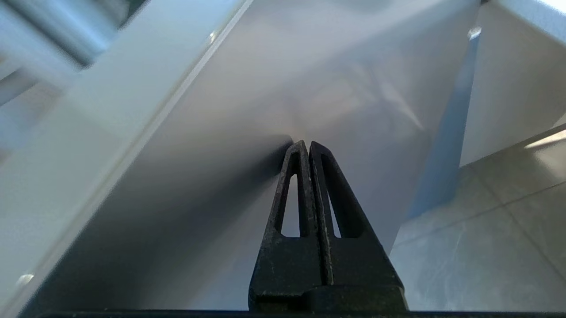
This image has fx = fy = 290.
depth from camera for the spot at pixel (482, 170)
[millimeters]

I'd estimate 1035 millimeters.

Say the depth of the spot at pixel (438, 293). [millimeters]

Estimated at 930 millimeters.

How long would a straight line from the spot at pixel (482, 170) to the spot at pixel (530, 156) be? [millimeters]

Just about 160 millimeters.

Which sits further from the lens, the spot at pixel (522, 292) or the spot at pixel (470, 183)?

The spot at pixel (470, 183) is deeper.

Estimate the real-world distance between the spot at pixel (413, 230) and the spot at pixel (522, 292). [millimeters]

Looks like 345 millimeters.

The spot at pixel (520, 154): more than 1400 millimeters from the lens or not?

nope

